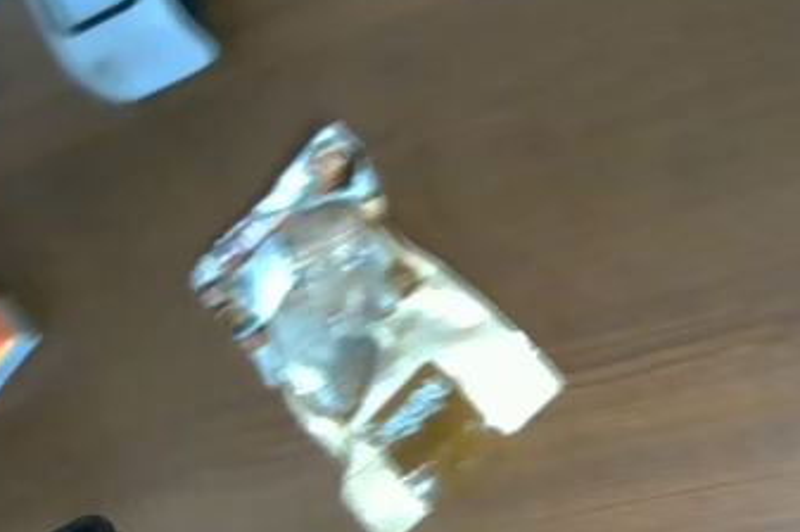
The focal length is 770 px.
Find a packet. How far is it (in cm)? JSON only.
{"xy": [407, 374], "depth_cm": 46.1}
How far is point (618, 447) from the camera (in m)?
0.454
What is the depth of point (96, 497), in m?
0.549
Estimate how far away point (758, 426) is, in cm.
43.5
